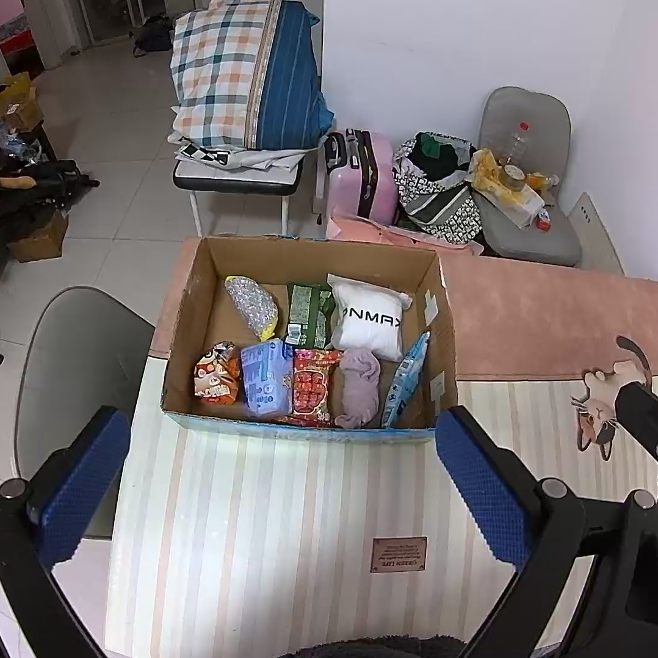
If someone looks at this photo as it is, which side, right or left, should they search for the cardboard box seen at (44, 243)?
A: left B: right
A
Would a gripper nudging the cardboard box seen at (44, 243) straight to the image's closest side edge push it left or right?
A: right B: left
B
